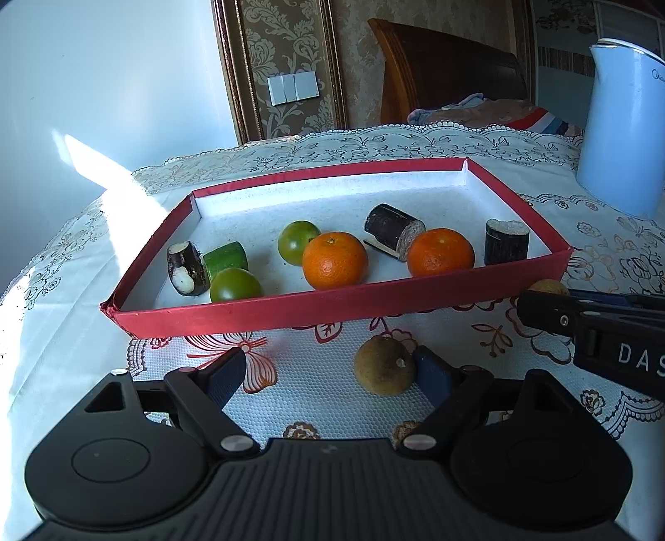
**How far from the camera would you say the surface at (x=403, y=45) is? Answer in cm.**
94.2 cm

**Are the camera and the surface at (x=443, y=420) separated by more than 4 cm? Return a boolean.**
true

**Of the surface at (x=125, y=118) and the surface at (x=456, y=237), which sits deeper in the scene?**
the surface at (x=125, y=118)

**Give the depth of the surface at (x=223, y=341) relative to the camera. Answer in cm.**
18.7 cm

**So how far away from us is the surface at (x=504, y=110) in this picture? Answer in cm.**
116.2 cm

**Find out if the surface at (x=236, y=231) is farther than 73 cm from the camera
Return a boolean.**
false

**What is the direct line distance between the surface at (x=125, y=118) and the surface at (x=443, y=420)? Answer in cm.**
90.8 cm

